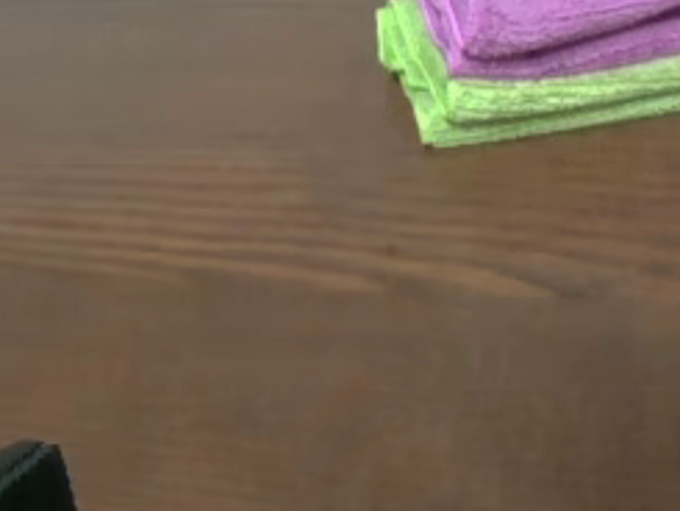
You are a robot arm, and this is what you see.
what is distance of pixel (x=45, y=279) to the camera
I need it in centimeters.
37.1
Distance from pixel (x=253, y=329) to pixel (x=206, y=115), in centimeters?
14.7
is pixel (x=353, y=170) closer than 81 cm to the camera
yes
